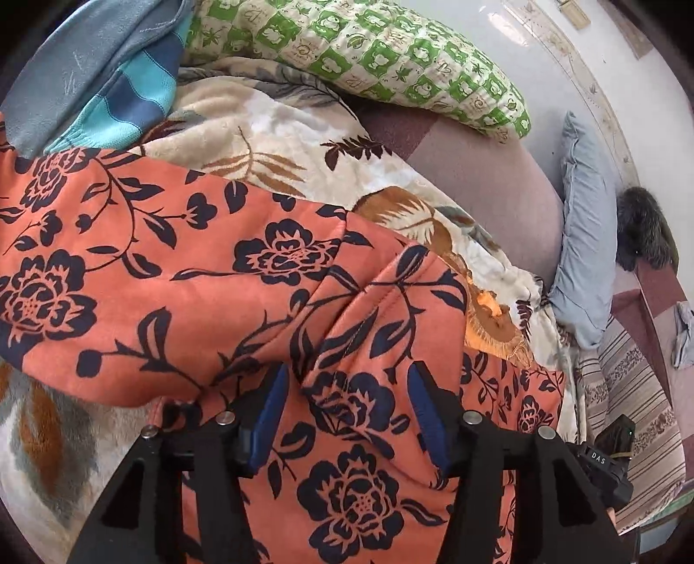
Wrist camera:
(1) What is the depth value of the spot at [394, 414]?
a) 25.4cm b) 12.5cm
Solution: b) 12.5cm
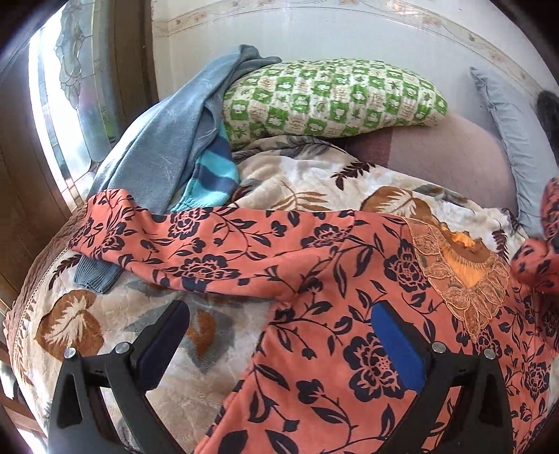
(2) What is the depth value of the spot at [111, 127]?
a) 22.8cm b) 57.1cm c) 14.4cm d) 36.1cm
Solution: b) 57.1cm
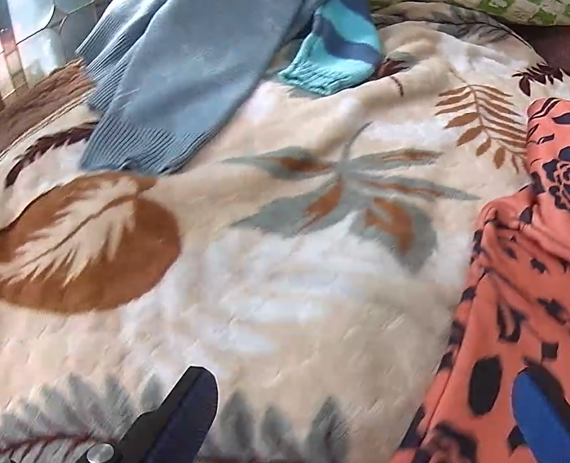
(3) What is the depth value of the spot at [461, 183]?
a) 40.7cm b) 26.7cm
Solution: b) 26.7cm
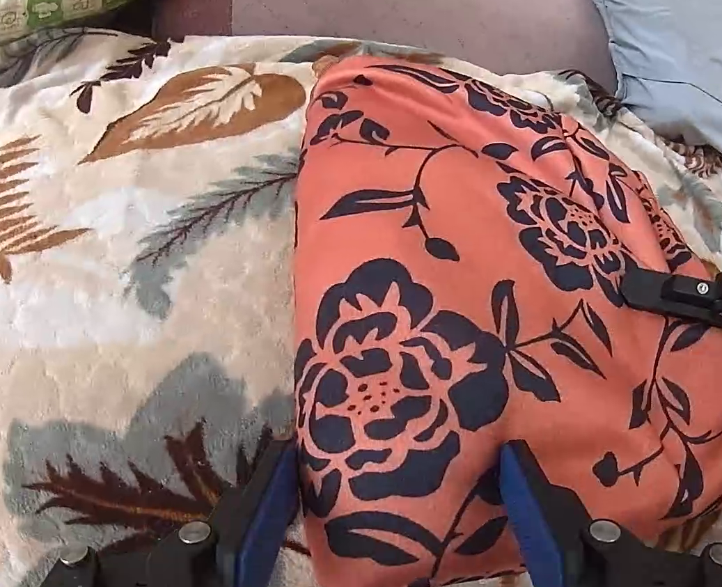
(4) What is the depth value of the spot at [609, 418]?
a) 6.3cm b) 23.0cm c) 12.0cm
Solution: c) 12.0cm
